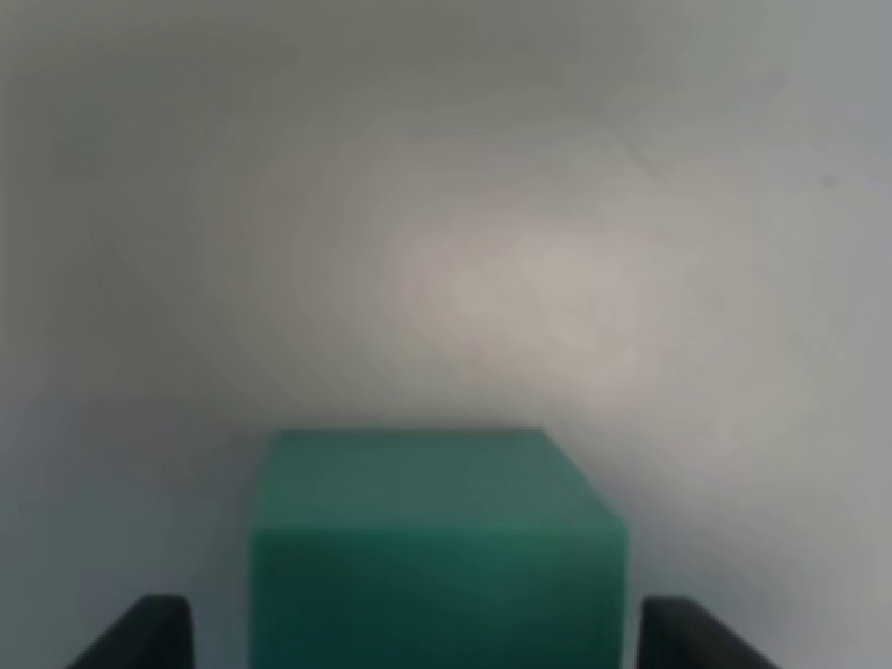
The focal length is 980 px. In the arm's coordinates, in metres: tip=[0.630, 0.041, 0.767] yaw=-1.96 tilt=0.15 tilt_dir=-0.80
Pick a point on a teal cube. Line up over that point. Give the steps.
Teal cube: at (436, 597)
Going straight down, the gripper lands at: (419, 631)
Gap right in the picture ≈ 0.001 m
Gap up in the picture ≈ 0.011 m
Picture right, in the arm's axes = (cos(yaw), sin(yaw)) = (cos(-1.96), sin(-1.96)) = (-0.379, -0.925)
Picture up, in the arm's axes = (-sin(yaw), cos(yaw)) = (0.925, -0.379)
Move = gap right × picture right + gap up × picture up = 0.001 × (-0.379, -0.925) + 0.011 × (0.925, -0.379) = (0.010, -0.005) m
Goal = tip + move = (0.630, 0.041) + (0.010, -0.005) = (0.640, 0.036) m
Distance to move = √(0.010² + (-0.005)²) = 0.011 m
Lined up before moving (within 0.02 m)? 0.011 < 0.02, so yes
